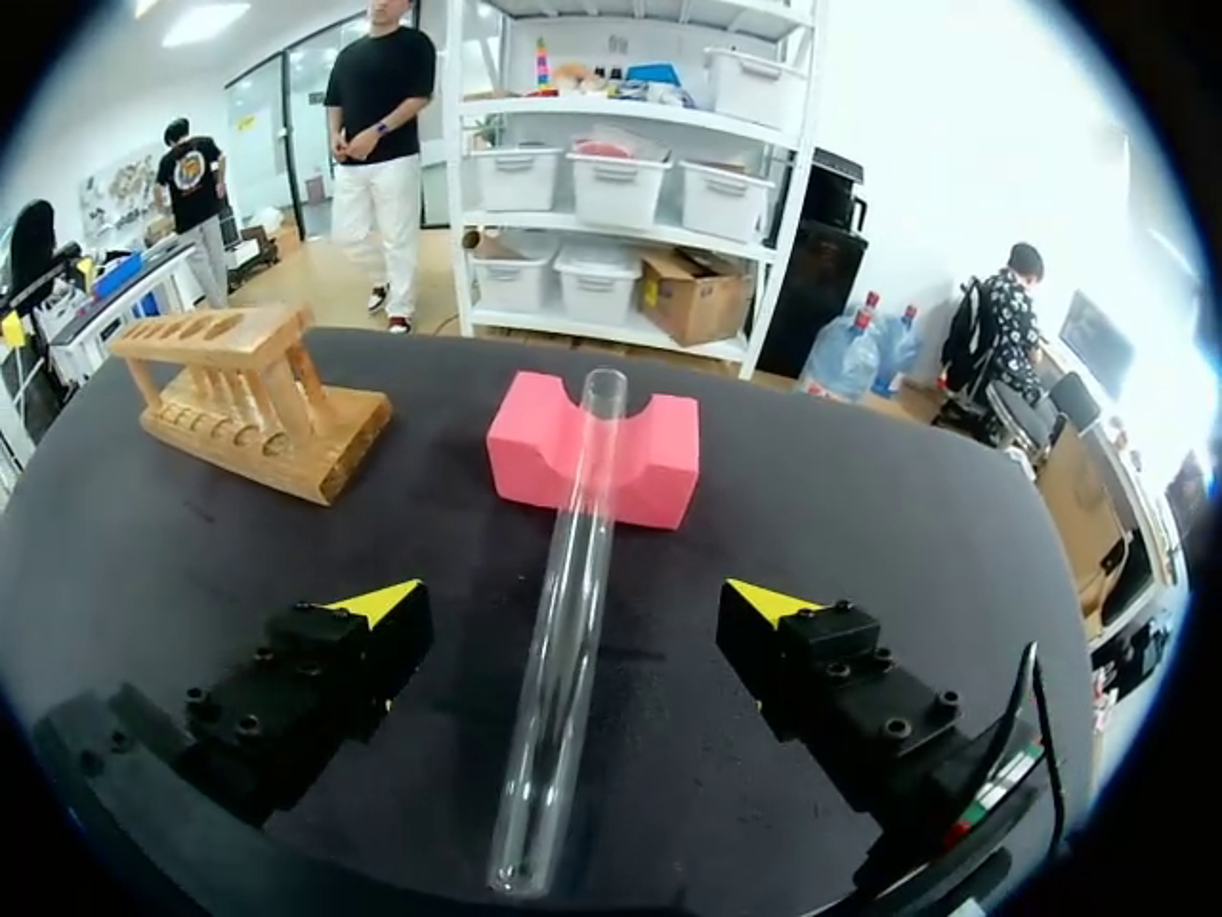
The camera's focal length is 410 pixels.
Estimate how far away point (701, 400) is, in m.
0.234
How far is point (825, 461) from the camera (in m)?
0.204
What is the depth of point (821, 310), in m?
1.362
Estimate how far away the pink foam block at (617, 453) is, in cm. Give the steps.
Real size ≈ 7.9 cm
Endpoints: (487, 432), (698, 467)
Size in the image = √((698 - 487)² + (467 - 432)²) = 214 px
Distance from the camera = focal length · real size / size in the image = 410 · 7.9 / 214 = 15.1 cm
